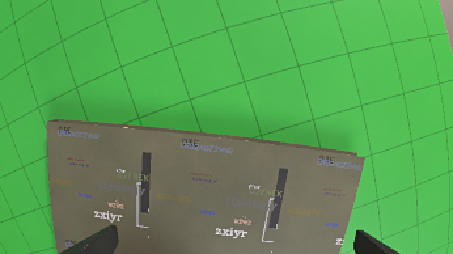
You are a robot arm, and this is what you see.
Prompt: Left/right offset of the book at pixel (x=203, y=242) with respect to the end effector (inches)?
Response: 0.7 inches to the left.

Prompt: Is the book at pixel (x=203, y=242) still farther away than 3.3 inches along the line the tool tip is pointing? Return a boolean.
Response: False

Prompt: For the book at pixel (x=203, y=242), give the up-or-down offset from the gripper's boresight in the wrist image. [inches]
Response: 0.9 inches down.

